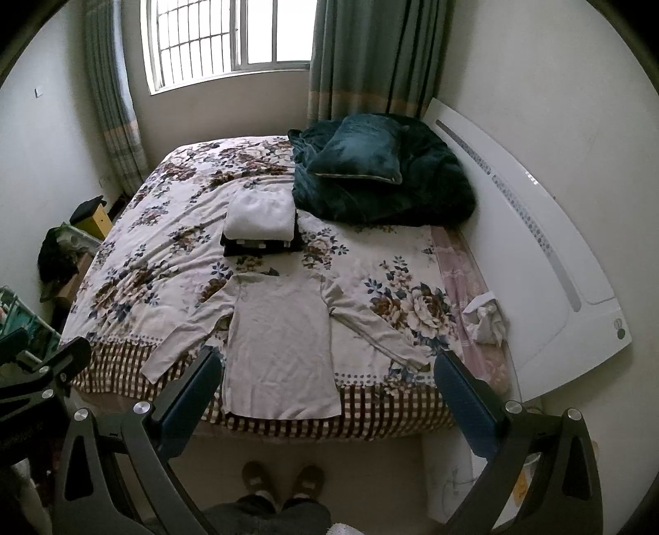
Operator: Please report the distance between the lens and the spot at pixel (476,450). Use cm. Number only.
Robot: 6.6
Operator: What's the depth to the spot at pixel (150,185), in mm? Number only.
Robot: 1124
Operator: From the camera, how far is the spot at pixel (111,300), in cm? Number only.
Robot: 68.7
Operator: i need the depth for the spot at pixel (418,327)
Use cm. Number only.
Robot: 75.4
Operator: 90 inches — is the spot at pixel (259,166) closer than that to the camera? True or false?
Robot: true
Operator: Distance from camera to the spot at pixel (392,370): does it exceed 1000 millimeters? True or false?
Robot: false
